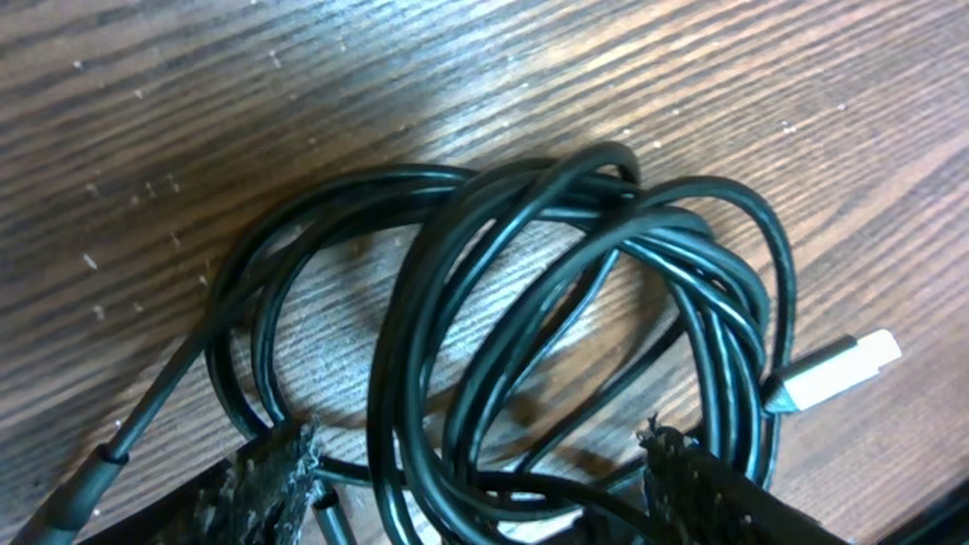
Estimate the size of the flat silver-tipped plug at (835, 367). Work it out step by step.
Real size ≈ 3.4 cm
Opposite edges: (763, 403), (895, 339)
Apparent size = √((895 - 763)² + (403 - 339)²) = 147 px
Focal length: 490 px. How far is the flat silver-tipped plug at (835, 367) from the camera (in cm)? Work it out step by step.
Distance = focal length × real size / apparent size = 490 × 3.4 / 147 = 11.3 cm
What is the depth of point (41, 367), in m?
0.10
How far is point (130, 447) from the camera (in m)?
0.10
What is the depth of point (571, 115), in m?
0.12
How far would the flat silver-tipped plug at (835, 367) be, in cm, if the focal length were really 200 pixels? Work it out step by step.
Distance = focal length × real size / apparent size = 200 × 3.4 / 147 = 4.6 cm
